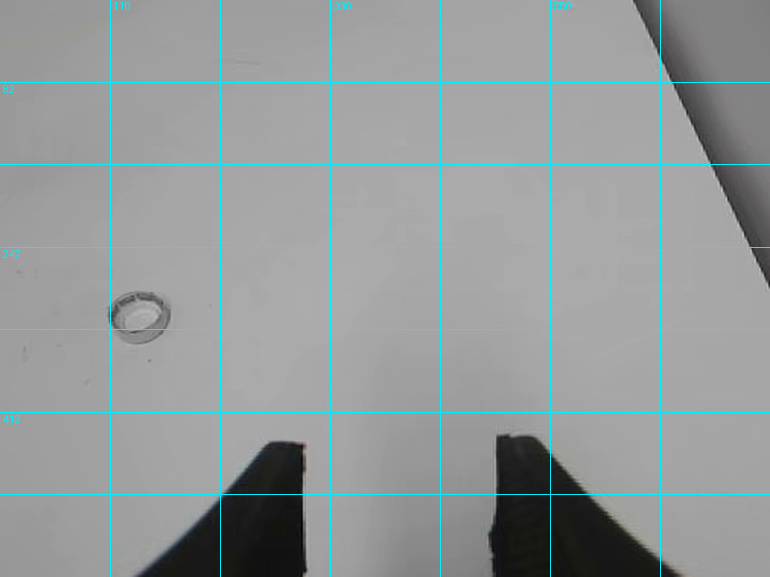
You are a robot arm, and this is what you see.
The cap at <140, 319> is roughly 0.034m across.
